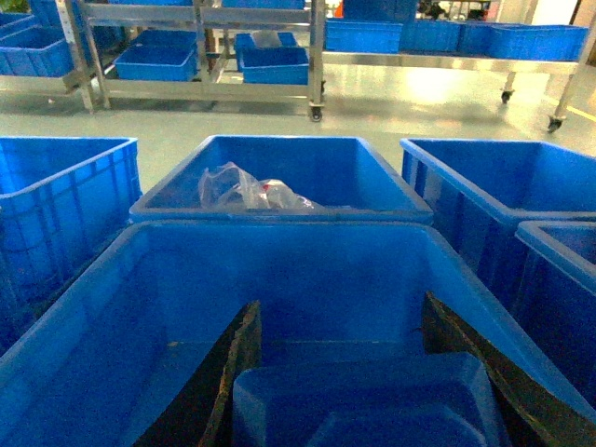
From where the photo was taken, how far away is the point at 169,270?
41.2 cm

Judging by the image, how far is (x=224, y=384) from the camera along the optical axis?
0.215 feet

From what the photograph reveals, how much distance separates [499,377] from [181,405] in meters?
0.056

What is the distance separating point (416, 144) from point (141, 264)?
66.2 centimetres

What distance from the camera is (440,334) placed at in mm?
76

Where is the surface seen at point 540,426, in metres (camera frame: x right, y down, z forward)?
(0.038, 0.031, 0.060)

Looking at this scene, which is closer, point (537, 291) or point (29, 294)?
point (537, 291)

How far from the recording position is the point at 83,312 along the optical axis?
0.278 m

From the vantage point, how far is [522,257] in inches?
16.42

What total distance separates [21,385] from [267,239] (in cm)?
23.8

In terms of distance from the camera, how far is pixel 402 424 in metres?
0.065

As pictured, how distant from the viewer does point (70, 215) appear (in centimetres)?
57.8

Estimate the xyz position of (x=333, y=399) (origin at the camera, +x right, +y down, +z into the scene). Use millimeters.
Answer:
(5, 30, 68)

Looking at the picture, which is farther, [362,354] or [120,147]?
[120,147]

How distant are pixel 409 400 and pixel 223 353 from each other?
35mm

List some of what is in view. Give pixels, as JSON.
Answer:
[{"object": "crumpled clear plastic bag", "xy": [248, 189]}]

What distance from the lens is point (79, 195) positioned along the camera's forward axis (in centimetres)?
60.2
